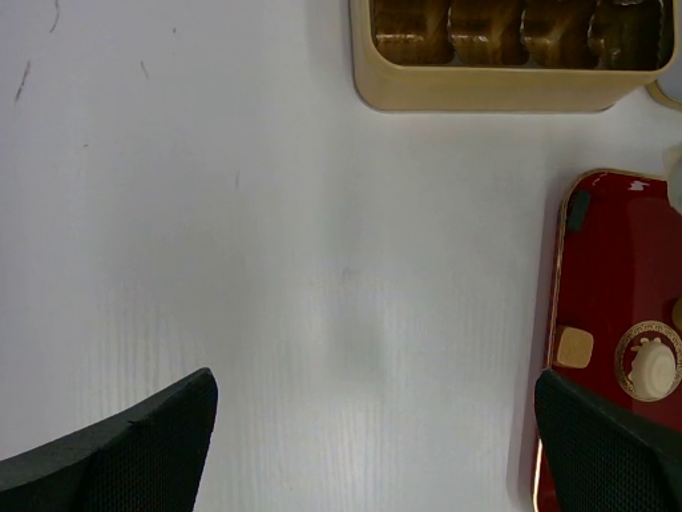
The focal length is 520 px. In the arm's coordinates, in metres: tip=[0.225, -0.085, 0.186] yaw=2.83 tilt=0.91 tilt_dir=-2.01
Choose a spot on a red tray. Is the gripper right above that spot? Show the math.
Red tray: pixel (634, 258)
Where the gripper would land: (330, 358)
Gap right in the image ≈ 0.204 m
Gap up in the image ≈ 0.067 m
Image right, in the arm's axes = (cos(yaw), sin(yaw)) = (cos(2.83), sin(2.83)) = (-0.952, 0.307)
Image up, in the arm's axes = (-sin(yaw), cos(yaw)) = (-0.307, -0.952)
Move = gap right × image right + gap up × image up = 0.204 × (-0.952, 0.307) + 0.067 × (-0.307, -0.952) = (-0.215, -0.001) m
Target = tip + move = (0.225, -0.085) + (-0.215, -0.001) = (0.010, -0.086) m
Distance to move = √((-0.215)² + (-0.001)²) = 0.215 m
Lined up (within 0.02 m)? 0.215 ≥ 0.02, so no
